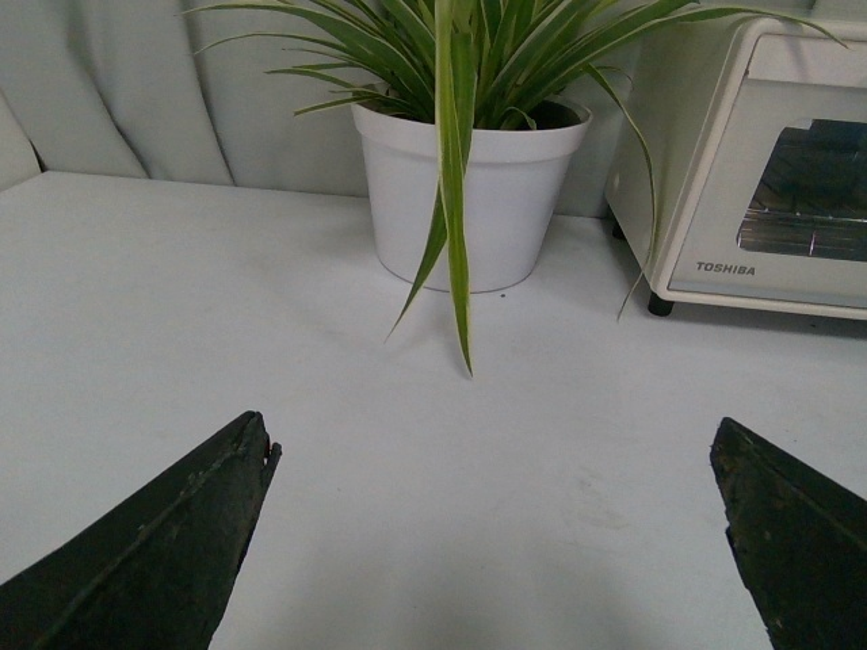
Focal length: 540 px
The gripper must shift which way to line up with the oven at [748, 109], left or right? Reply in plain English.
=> To reach the oven at [748, 109], the hand has to go right.
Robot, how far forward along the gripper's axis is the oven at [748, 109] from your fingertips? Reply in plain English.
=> The oven at [748, 109] lies ahead of the gripper tips, along the gripper axis, by 25.6 centimeters.
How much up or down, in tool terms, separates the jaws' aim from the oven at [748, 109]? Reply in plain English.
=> Looking through the wrist camera, the vertical separation between the gripper's forward line and the oven at [748, 109] is 2.4 centimeters up.
